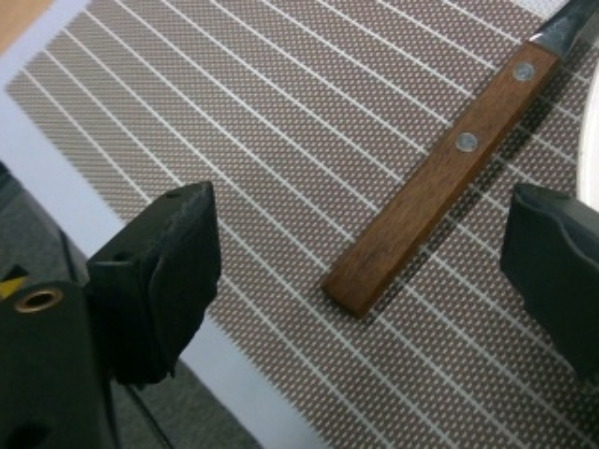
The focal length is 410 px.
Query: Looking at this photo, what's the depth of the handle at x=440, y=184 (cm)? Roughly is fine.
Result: 12
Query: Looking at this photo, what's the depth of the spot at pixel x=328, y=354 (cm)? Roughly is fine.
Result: 12
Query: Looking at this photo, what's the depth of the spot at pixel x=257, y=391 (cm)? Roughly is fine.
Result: 13
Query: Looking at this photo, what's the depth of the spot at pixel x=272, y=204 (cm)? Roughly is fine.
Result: 14
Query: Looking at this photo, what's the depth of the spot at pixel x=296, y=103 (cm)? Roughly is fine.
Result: 15
